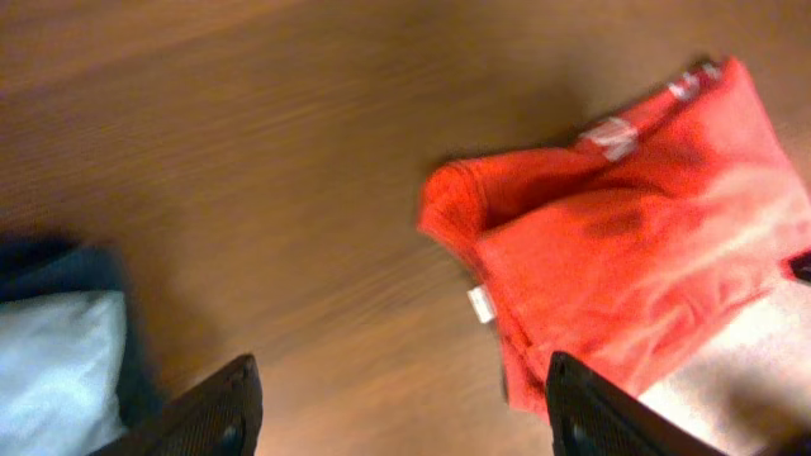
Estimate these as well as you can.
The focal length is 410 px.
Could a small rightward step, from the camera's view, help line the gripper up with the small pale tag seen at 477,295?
yes
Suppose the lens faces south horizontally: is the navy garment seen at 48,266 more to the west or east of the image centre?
east
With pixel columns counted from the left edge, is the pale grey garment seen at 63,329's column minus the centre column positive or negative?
negative
